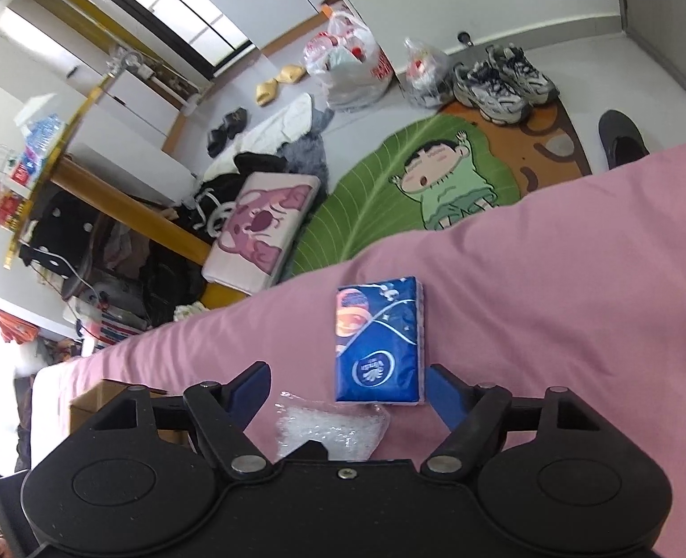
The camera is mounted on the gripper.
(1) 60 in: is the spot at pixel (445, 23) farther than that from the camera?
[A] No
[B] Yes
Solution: A
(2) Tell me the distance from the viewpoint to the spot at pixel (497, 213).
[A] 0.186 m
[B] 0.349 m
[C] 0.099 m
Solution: A
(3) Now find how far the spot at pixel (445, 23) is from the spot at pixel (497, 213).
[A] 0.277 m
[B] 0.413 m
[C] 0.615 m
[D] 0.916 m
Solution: D
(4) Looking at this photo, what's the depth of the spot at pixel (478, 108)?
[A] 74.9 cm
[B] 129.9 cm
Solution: A
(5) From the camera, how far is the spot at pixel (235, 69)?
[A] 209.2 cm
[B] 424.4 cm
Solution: A
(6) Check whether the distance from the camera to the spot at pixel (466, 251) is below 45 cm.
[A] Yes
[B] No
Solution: A
